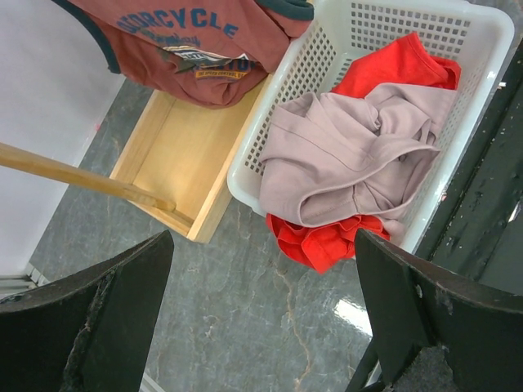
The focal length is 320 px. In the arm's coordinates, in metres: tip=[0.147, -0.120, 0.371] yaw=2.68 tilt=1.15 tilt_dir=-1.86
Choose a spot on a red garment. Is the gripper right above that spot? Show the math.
Red garment: pixel (319, 248)
Going straight down, the gripper lands at: (341, 259)
Error right in the picture ≈ -0.023 m
Error up in the picture ≈ 0.012 m
Picture right, in the arm's axes = (cos(yaw), sin(yaw)) = (cos(2.68), sin(2.68)) = (-0.895, 0.445)
Picture up, in the arm's axes = (-sin(yaw), cos(yaw)) = (-0.445, -0.895)
Move = error right × picture right + error up × picture up = -0.023 × (-0.895, 0.445) + 0.012 × (-0.445, -0.895) = (0.015, -0.021) m
Goal = tip + move = (0.147, -0.120) + (0.015, -0.021) = (0.162, -0.141) m
Distance to move = √(0.015² + (-0.021)²) = 0.026 m
Lined up (within 0.02 m)? 0.026 ≥ 0.02, so no
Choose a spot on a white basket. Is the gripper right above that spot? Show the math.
White basket: pixel (462, 32)
Going straight down, the gripper lands at: (341, 259)
Error right in the picture ≈ 0.171 m
Error up in the picture ≈ 0.290 m
Picture right, in the arm's axes = (cos(yaw), sin(yaw)) = (cos(2.68), sin(2.68)) = (-0.895, 0.445)
Picture up, in the arm's axes = (-sin(yaw), cos(yaw)) = (-0.445, -0.895)
Move = error right × picture right + error up × picture up = 0.171 × (-0.895, 0.445) + 0.290 × (-0.445, -0.895) = (-0.282, -0.183) m
Goal = tip + move = (0.147, -0.120) + (-0.282, -0.183) = (-0.135, -0.303) m
Distance to move = √((-0.282)² + (-0.183)²) = 0.336 m
Lined up (within 0.02 m)? 0.336 ≥ 0.02, so no
